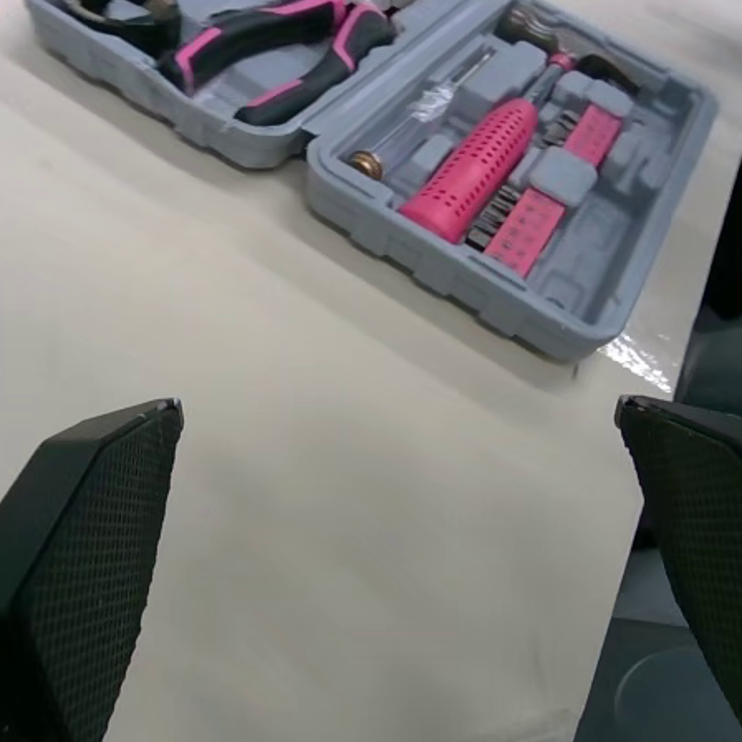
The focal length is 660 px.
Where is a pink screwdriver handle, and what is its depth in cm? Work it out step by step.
Position in the image: (479, 166)
Opposite edges: (455, 149), (498, 188)
Apparent size = sqrt((498 - 455)^2 + (188 - 149)^2) = 58 px
Physical size ≈ 2.2 cm
Distance from the camera = focal length * physical size / apparent size = 660 * 2.2 / 58 = 25.0 cm
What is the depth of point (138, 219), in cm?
21.6
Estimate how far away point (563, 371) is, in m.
0.218
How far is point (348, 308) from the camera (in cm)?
21.4
